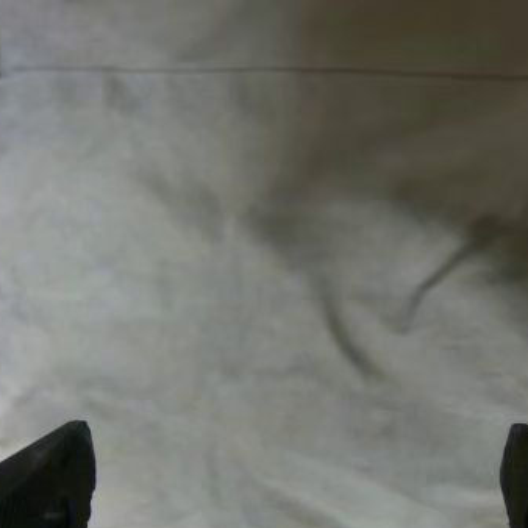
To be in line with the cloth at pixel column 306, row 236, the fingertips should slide 0.003 metres right.
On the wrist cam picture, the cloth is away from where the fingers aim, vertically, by 0.017 metres up.
